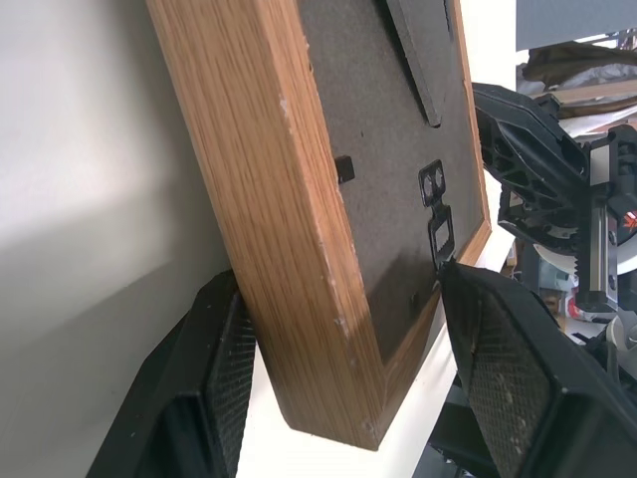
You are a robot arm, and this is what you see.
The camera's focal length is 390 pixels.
camera range to pixel (239, 410) = 7.3 cm
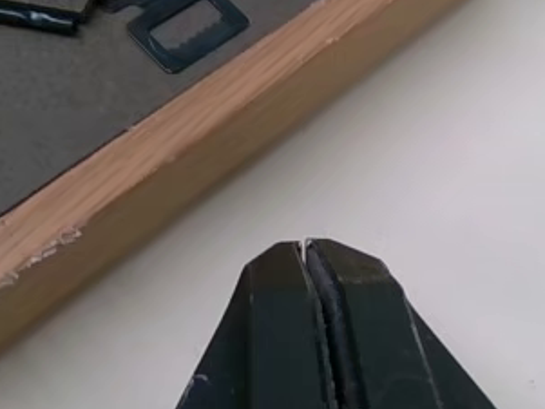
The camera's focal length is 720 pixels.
camera range to pixel (154, 134) = 12.1 cm
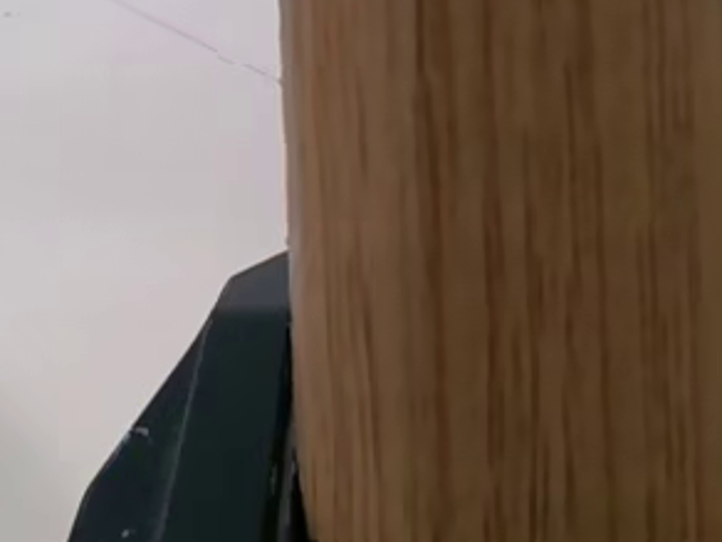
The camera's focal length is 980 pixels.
camera range to pixel (436, 248) = 5.5 cm
